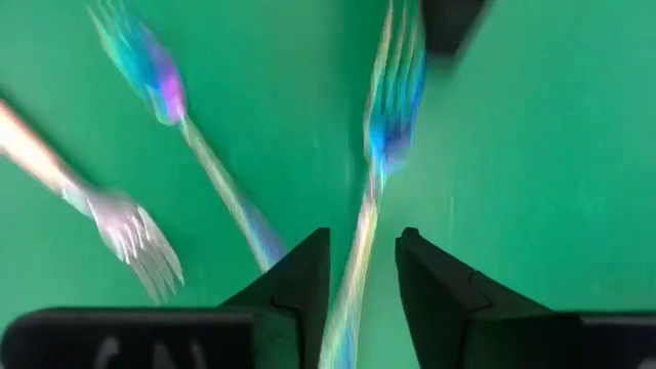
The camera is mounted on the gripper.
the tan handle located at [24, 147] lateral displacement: 0.186 m left
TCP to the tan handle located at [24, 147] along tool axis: 0.087 m
